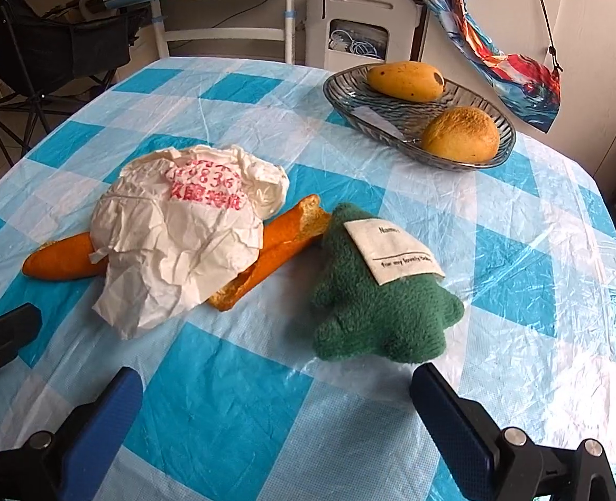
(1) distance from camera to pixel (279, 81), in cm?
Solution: 25.4 cm.
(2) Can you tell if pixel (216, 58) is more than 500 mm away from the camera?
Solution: No.
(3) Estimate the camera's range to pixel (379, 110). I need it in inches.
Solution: 9.0 in.
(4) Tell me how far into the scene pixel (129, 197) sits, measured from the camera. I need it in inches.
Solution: 4.5 in.
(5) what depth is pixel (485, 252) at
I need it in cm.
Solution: 15.1 cm.
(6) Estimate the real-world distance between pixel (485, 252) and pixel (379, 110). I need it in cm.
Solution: 13.7 cm.
